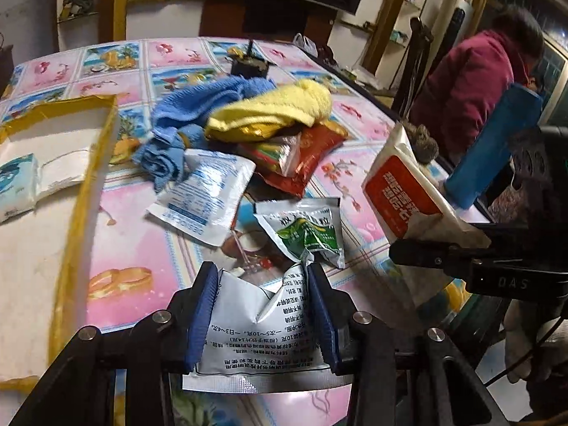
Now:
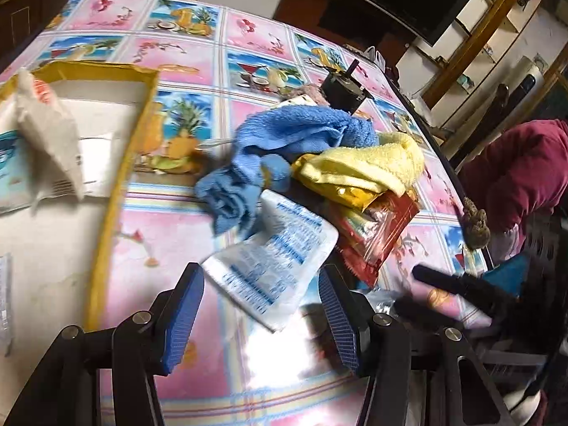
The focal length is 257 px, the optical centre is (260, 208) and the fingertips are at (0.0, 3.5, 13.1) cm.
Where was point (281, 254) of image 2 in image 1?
[201, 182]
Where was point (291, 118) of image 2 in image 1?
[191, 92]
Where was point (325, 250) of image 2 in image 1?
[244, 176]
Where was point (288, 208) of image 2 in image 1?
[206, 155]
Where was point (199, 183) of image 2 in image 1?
[133, 155]
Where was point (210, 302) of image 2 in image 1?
[158, 236]
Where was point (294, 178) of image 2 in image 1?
[209, 136]
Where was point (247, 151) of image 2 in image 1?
[164, 124]
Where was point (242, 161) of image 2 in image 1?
[161, 131]
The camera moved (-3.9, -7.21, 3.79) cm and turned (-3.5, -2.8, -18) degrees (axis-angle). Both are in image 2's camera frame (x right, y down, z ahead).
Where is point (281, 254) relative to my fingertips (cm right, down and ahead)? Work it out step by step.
In image 1: (201, 182)
Lens distortion: small
Corrected for the turn = (201, 182) rotated by (3.5, 2.8, 18) degrees = (227, 151)
Parallax in y = 151 - 254 = -103 px
Pixels from centre = 151 - 208 = -57 px
Depth = (focal length * move down - pixels from centre * move ahead) / parallax = (257 * (-7.21) - (-57) * 3.79) / (-103) = (-1852.97 - (-216.03)) / (-103) = -1636.94 / (-103) = 15.9 cm
Right of the camera = (x - centre x) * depth / focal length = (281 - 260) * 15.9 / 257 = 1.3 cm
Down from the camera = (y - centre y) * depth / focal length = (254 - 208) * 15.9 / 257 = 2.8 cm
Offset = (right, down, depth) - fingertips = (1.3, 2.8, 15.9) - (0.0, 3.5, 13.1) = (1.3, -0.7, 2.8) cm
Between the fingers? no
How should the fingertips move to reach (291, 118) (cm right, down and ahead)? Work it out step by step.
In image 1: (191, 92)
Lens distortion: too large to triangulate
Depth ~ 18.1 cm
Right of the camera ~ 2.3 cm
Down from the camera ~ -6.7 cm
Offset = (right, down, depth) - fingertips = (2.3, -6.7, 18.1) - (0.0, 3.5, 13.1) = (2.3, -10.2, 5.0) cm
Between the fingers? no
